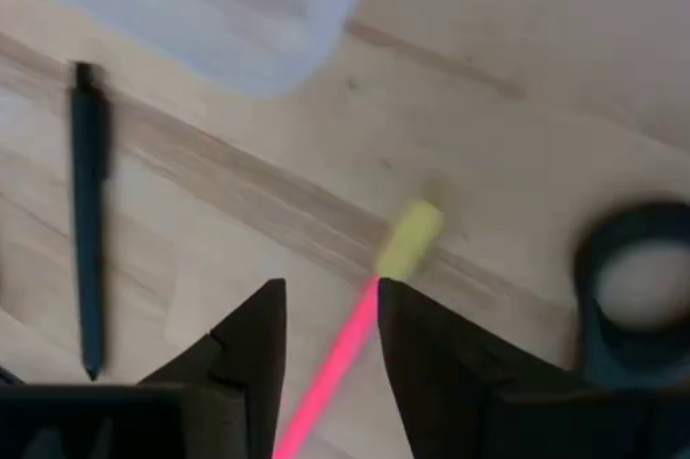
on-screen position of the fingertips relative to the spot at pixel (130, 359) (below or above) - above
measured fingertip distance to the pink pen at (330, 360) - 5.1 cm
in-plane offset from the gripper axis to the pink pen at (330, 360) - 0.4 cm to the right, 4.2 cm down
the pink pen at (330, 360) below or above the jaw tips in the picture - below
